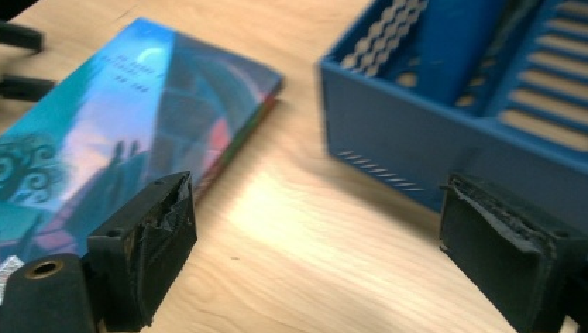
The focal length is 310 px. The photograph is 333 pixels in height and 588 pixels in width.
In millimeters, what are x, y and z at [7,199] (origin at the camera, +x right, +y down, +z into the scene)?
(-202, 23, 212)

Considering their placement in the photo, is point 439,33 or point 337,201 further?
point 337,201

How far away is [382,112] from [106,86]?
229 millimetres

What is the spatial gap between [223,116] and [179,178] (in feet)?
0.475

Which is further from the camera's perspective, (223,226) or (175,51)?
(175,51)

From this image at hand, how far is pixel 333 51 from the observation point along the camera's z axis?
0.528 ft

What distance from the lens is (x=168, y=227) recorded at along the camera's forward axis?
7.8cm

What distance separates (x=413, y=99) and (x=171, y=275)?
0.120 meters

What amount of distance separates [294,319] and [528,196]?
0.456 feet

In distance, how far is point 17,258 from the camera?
0.191m

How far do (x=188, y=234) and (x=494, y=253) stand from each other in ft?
0.264

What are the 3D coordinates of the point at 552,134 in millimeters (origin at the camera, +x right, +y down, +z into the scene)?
(183, -23, 218)

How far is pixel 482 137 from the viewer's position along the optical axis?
130 mm

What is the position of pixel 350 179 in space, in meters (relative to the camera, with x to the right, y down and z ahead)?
(0.041, 0.010, 0.223)

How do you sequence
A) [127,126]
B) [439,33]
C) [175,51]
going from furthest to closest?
[175,51] → [127,126] → [439,33]

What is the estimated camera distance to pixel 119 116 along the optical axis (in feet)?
0.775

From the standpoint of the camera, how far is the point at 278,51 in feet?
0.980

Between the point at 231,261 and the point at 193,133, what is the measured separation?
0.311 ft

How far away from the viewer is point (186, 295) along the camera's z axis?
198 millimetres

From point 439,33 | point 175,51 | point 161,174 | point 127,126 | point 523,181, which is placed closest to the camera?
point 523,181

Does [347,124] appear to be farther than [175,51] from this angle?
No

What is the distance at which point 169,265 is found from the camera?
7.8cm

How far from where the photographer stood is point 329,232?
0.678ft
